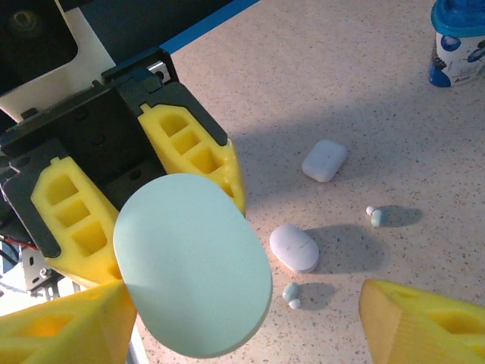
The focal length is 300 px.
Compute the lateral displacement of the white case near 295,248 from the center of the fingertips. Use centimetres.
It's 5.4cm to the right.

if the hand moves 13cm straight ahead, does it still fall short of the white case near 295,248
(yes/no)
Yes.

